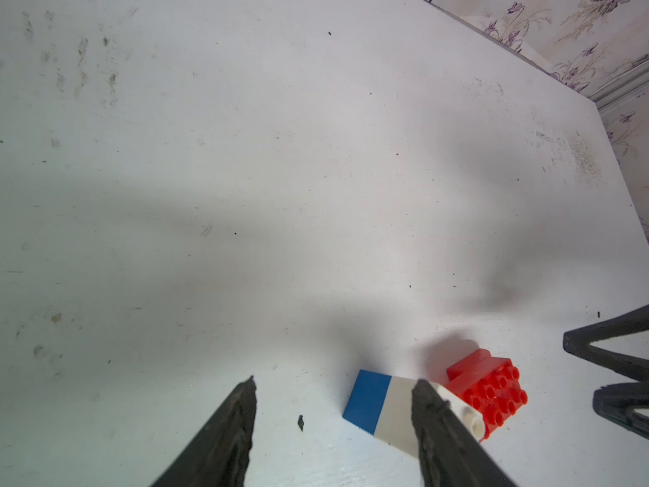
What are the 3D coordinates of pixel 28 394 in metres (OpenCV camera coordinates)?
(-0.139, 0.066, 0.134)

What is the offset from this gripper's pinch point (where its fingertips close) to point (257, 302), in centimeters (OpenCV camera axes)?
(-4.8, -1.3, 8.8)

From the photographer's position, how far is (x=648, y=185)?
1.780 ft

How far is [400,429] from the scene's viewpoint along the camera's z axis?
139 mm

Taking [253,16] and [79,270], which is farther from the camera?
[253,16]

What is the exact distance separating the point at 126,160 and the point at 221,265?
85 millimetres

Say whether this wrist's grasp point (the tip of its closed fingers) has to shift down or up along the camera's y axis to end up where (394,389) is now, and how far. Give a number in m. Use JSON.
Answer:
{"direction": "down", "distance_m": 0.030}

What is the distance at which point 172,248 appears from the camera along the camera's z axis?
0.174m

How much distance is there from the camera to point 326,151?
0.240m

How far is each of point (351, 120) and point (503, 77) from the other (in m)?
0.337

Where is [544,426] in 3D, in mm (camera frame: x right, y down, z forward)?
(215, 167, 258)

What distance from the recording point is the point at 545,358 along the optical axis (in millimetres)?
284

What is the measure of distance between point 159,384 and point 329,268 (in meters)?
0.123

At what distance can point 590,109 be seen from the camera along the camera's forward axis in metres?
0.549

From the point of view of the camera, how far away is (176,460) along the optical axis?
0.065 m

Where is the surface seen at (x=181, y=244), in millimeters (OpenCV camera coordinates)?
(-90, 1, 176)

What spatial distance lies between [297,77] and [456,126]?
20.6 centimetres

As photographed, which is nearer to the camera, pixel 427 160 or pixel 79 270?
pixel 79 270

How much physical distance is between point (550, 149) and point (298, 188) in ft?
1.464

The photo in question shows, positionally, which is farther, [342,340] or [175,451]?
[342,340]

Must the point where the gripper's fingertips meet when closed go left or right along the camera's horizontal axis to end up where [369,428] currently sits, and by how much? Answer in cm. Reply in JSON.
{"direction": "right", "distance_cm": 2.2}

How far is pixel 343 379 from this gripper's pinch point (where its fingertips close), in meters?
0.106

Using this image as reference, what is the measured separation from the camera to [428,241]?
0.855 ft

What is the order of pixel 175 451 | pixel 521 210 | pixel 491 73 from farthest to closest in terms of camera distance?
pixel 491 73 > pixel 521 210 > pixel 175 451

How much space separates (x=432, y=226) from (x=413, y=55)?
8.51 inches

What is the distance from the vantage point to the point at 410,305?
0.761 ft

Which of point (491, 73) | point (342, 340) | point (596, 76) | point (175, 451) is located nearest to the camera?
point (175, 451)
